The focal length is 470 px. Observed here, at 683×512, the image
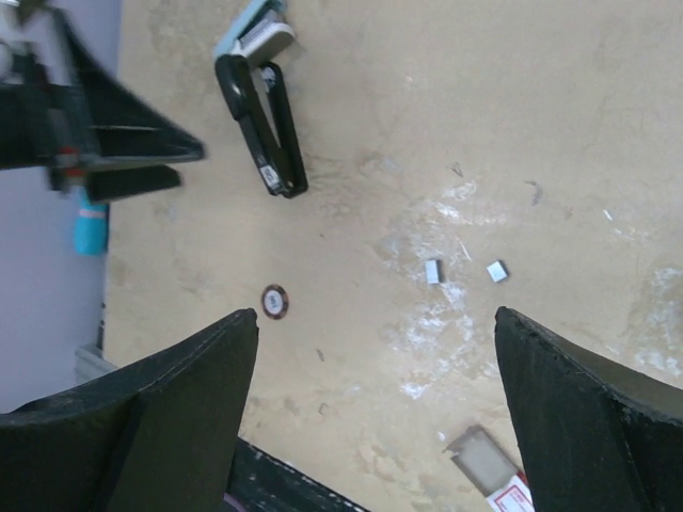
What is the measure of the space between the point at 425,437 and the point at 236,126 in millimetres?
403

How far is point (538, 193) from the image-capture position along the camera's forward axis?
13.93 inches

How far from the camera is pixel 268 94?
50.9cm

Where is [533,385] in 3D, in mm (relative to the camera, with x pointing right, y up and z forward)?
(46, -31, 107)

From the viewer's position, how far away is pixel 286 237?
0.52 metres

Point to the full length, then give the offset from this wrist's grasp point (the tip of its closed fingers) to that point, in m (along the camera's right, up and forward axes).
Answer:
(263,123), offset (-0.088, 0.163, 0.332)

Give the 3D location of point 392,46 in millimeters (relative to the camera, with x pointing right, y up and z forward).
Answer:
(48, 195, 429)

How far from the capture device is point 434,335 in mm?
413

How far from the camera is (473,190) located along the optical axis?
15.21 inches

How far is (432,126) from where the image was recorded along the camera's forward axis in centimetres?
40.7

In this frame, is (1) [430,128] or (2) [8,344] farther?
(2) [8,344]

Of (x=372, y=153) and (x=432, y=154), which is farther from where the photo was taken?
(x=372, y=153)

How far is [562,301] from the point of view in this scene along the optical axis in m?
0.34

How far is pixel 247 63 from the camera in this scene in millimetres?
479

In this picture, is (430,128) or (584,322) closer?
(584,322)

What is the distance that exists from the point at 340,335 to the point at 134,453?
15.89 inches

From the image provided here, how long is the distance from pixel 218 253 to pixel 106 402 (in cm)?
52.3

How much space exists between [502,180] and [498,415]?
19.6cm
